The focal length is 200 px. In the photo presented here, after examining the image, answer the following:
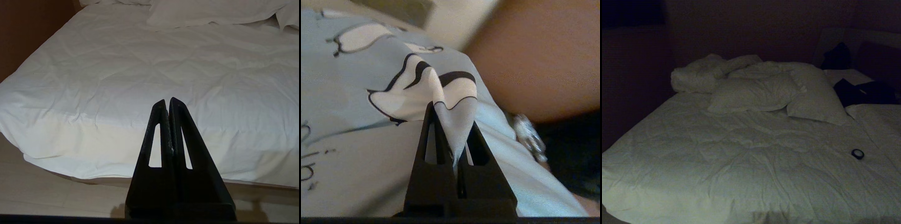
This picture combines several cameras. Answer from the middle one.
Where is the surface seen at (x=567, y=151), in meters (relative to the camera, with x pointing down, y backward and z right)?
(0.147, -0.788, 0.431)

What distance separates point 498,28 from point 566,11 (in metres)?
0.158

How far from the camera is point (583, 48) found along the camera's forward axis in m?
0.551

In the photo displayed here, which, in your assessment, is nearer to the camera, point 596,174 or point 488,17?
point 488,17

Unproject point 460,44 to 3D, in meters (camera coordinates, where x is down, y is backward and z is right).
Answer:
(-0.213, -0.648, 0.031)

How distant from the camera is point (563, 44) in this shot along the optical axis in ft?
1.820

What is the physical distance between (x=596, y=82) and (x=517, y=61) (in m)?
0.228

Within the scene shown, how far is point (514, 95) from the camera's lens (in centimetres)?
79.0

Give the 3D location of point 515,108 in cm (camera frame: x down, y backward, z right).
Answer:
(-1.5, -86.3, 26.5)

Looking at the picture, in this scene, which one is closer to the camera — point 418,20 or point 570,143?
point 418,20

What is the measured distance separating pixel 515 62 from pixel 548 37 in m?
0.122

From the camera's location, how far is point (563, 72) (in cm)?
62.4

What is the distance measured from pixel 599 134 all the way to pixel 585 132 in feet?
0.149

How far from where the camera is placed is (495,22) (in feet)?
1.806

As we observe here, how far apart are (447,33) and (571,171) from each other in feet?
2.136

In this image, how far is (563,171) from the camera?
783mm

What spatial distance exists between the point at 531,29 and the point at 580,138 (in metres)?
0.463

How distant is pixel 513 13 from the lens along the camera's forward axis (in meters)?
0.515

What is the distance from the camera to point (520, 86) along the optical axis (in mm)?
738

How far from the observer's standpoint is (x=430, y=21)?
596 mm

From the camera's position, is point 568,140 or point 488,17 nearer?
point 488,17
